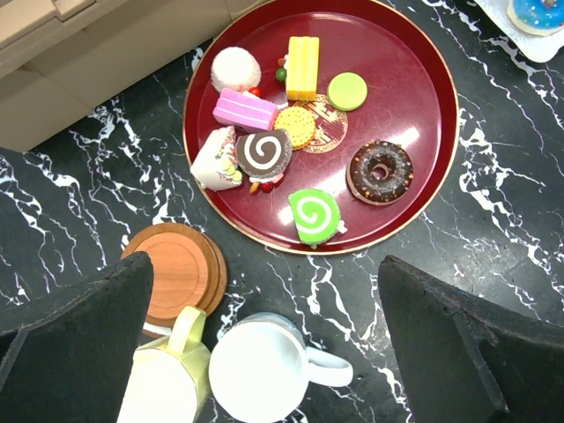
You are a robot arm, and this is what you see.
If this photo were rotated 90 degrees clockwise, would the chocolate donut near 379,189 be below or above the white mug near 264,366?
[A] below
[B] above

A

Measured horizontally, which is nearer the right border of the photo: the white mug near 264,366 or the chocolate donut near 379,189?
[A] the white mug
[B] the chocolate donut

B

When a scanner sweeps this picture from top to bottom, does it reach the white mug near 264,366 earlier than the chocolate donut near 379,189?
[A] yes
[B] no

B

